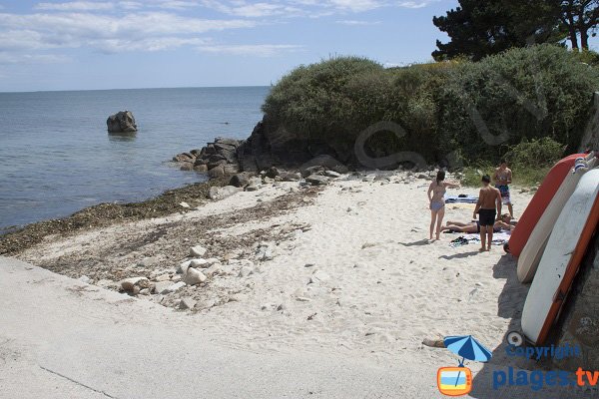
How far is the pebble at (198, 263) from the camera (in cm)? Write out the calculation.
Opposite edges: (190, 263), (207, 263)
Physical size ≈ 34.4 cm
Apparent size = 207 - 190 = 17 px
Focal length ≈ 570 px
Depth = focal length * physical size / apparent size = 570 * 34.4 / 17 = 1153.4 cm
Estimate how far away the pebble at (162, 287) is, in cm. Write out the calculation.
Opposite edges: (153, 288), (172, 284)
Physical size ≈ 35.7 cm
Apparent size = sqrt((172 - 153)^2 + (288 - 284)^2) = 19 px
Depth = focal length * physical size / apparent size = 570 * 35.7 / 19 = 1071.0 cm
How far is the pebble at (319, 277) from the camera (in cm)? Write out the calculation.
Opposite edges: (309, 278), (330, 277)
Physical size ≈ 35.1 cm
Apparent size = sqrt((330 - 309)^2 + (278 - 277)^2) = 21 px
Depth = focal length * physical size / apparent size = 570 * 35.1 / 21 = 952.7 cm
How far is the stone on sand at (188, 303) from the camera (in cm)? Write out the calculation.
Opposite edges: (179, 303), (196, 303)
Physical size ≈ 28.0 cm
Apparent size = 196 - 179 = 17 px
Depth = focal length * physical size / apparent size = 570 * 28.0 / 17 = 938.8 cm
